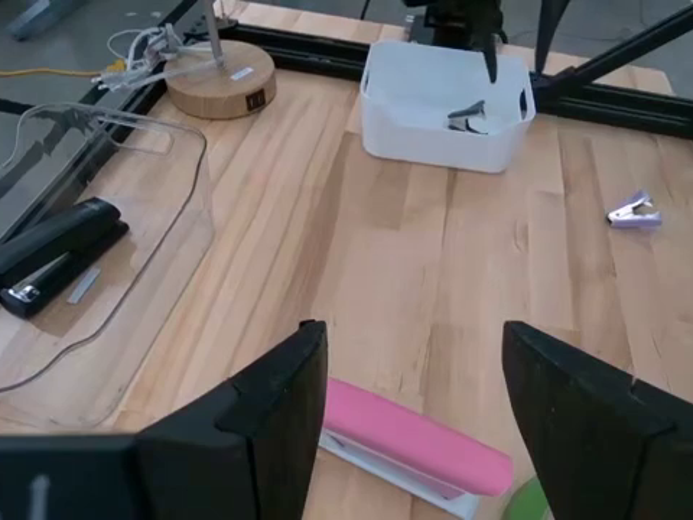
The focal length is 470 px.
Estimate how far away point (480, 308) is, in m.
0.447
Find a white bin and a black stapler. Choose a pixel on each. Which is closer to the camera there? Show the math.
White bin: pixel (425, 80), depth ~ 60.8 cm
Black stapler: pixel (62, 244), depth ~ 40.4 cm
Compare the depths: 40.4 < 60.8
Answer: black stapler
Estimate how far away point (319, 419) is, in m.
0.096
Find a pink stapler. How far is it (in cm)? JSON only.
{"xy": [451, 470], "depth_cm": 28.3}
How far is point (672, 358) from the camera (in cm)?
43.0
